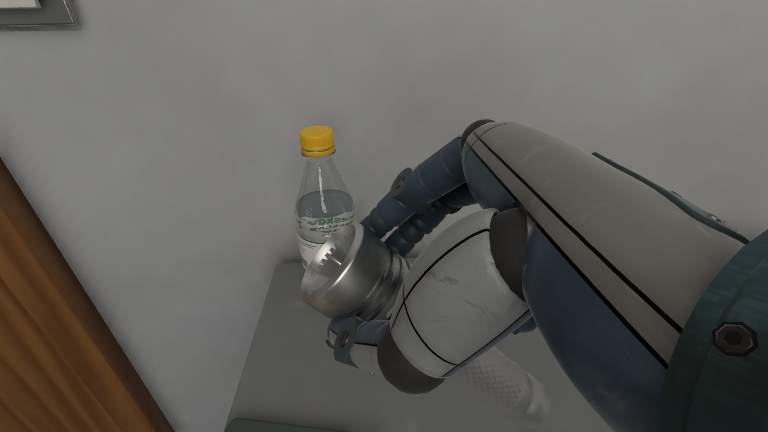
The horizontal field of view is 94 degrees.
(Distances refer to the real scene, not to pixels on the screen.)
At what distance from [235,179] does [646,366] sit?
461mm

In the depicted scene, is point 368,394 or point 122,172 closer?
point 368,394

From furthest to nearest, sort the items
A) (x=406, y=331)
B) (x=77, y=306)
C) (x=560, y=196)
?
(x=77, y=306)
(x=406, y=331)
(x=560, y=196)

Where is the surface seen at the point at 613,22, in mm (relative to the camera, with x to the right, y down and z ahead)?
(238, -200, 373)

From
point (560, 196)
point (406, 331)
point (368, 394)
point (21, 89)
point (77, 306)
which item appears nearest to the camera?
point (560, 196)

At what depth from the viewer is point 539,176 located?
0.270 feet

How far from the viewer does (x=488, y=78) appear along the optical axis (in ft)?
1.305

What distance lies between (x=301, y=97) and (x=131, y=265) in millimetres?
355

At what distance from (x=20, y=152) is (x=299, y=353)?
399 mm

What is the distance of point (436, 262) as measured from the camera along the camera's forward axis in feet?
0.287

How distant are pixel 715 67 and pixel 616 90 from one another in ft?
0.354

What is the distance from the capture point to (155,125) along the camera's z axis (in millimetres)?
408

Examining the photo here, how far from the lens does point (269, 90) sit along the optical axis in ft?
1.291

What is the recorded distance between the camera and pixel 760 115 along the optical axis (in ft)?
1.431

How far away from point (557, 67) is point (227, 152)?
38.8 centimetres

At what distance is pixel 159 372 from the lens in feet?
2.120

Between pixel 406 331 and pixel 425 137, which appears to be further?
pixel 425 137

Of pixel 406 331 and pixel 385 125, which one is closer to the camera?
pixel 406 331

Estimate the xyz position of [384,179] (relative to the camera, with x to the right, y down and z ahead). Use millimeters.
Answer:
(1, -46, 459)

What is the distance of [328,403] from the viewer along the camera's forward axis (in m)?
0.337

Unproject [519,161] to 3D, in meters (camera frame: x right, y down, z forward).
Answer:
(0.034, -0.014, 0.091)

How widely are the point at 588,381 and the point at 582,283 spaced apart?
0.016 m

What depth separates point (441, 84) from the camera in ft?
1.308
